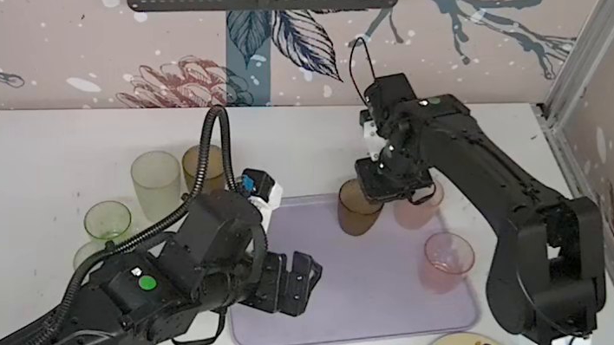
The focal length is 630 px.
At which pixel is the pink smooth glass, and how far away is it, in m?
(440, 271), 0.922 m
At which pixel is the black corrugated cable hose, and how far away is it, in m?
(185, 205), 0.586 m
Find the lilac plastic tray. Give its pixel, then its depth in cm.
(371, 284), 98.5 cm
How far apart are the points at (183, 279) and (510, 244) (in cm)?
30.6
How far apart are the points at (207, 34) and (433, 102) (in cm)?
49.7
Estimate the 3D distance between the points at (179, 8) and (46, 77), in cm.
40.0
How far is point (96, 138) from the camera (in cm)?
124.8
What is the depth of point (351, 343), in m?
0.906
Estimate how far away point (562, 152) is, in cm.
122.2
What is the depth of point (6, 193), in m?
1.108
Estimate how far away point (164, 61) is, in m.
1.184
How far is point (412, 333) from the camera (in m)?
0.918
